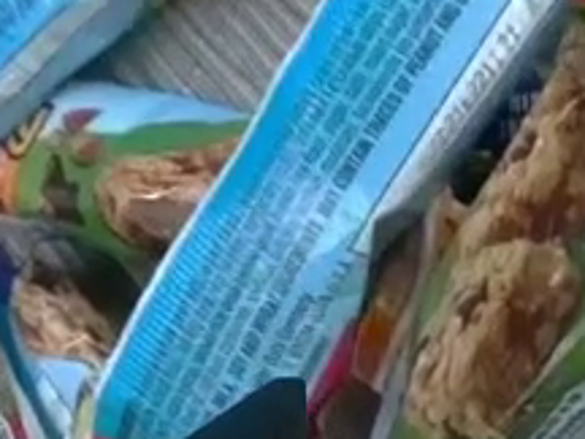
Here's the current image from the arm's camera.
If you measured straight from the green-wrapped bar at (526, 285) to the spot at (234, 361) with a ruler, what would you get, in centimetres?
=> 4.4 cm
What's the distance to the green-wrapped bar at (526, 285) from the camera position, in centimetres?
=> 10.1 cm
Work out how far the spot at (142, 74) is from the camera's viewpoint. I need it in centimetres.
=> 18.6 cm
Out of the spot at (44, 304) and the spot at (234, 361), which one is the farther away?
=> The spot at (44, 304)
